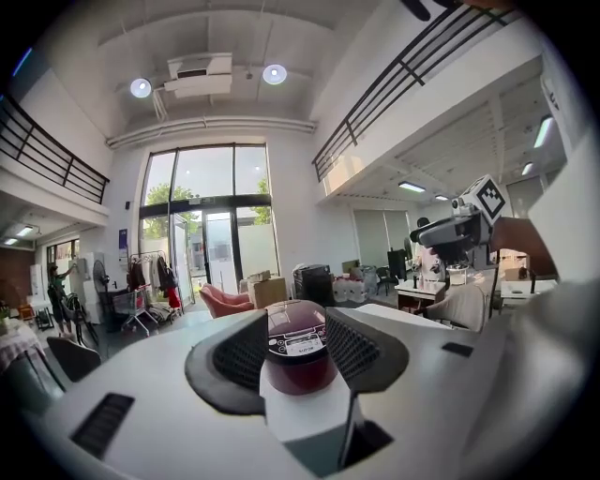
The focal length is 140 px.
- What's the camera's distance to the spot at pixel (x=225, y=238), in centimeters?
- 322 cm
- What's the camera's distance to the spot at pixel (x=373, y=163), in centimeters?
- 196 cm
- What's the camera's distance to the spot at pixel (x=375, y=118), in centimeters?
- 177 cm
